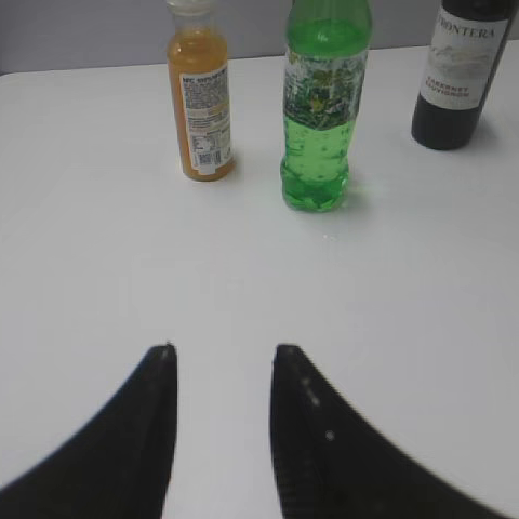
How far does the arm still need to advance before the fingertips are even with the orange-drink bottle seen at (201, 103)?
Answer: About 36.0 cm
State the lateral offset of the orange-drink bottle seen at (201, 103) with respect to the gripper tips.
Answer: 1.4 cm to the left
Gripper vs the orange-drink bottle seen at (201, 103) in the camera picture: move up or move down to point straight at it?
Answer: Up
